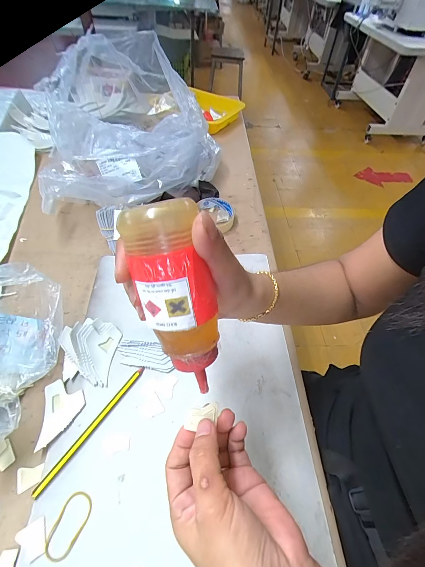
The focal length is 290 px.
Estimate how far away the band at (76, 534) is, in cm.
28.7
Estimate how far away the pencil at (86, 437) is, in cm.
34.4
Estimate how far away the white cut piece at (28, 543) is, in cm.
27.8
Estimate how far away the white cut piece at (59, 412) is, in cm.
35.1
